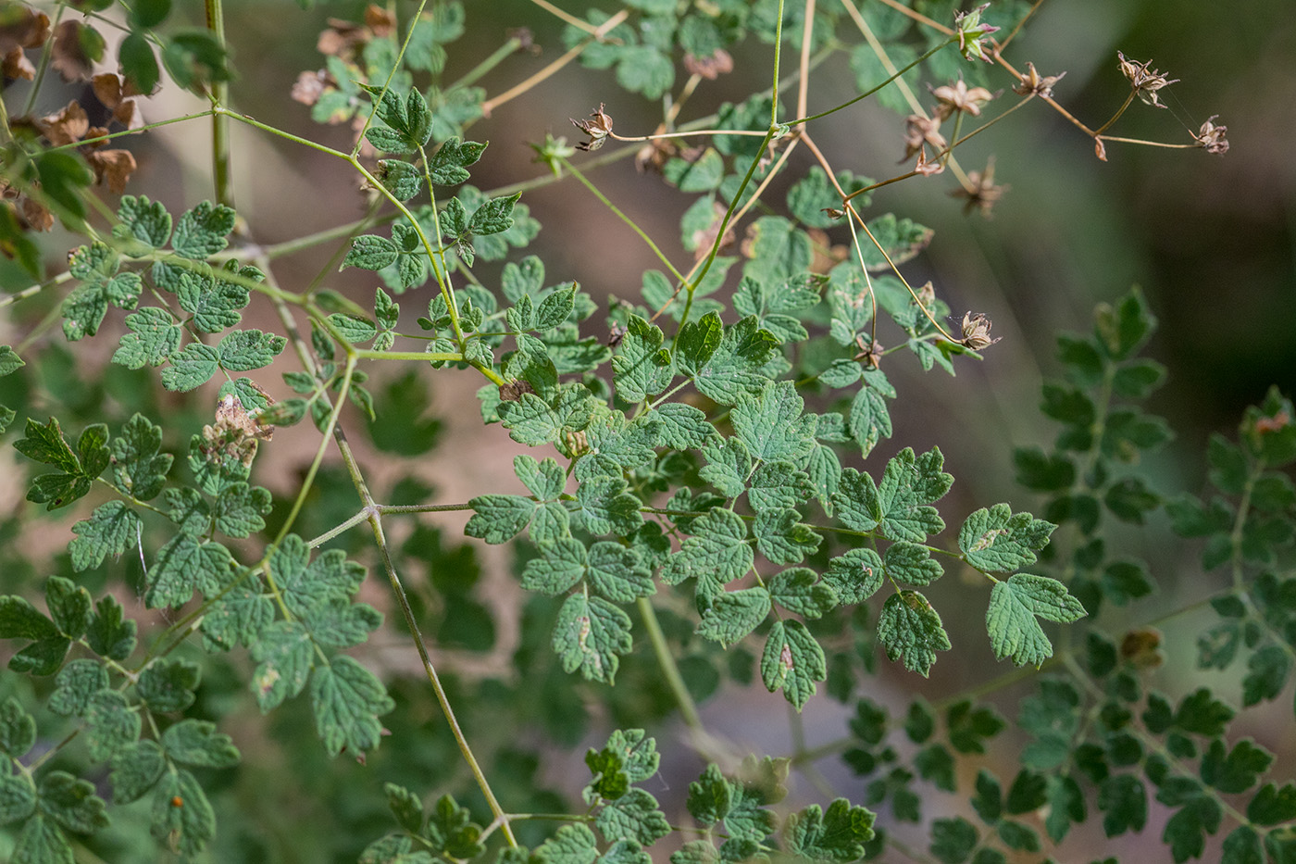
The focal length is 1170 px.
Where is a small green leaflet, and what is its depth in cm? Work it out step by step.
Pixel: (1023, 615)
Opposite edges: (994, 654), (1058, 582)
Size in pixels = sqrt((1058 - 994)^2 + (654 - 582)^2) = 96 px
Physical size: about 1.4 cm
Depth = focal length * physical size / size in pixels = 1170 * 1.4 / 96 = 17.1 cm
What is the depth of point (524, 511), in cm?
16.4
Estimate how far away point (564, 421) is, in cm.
17.0
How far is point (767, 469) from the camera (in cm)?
16.7
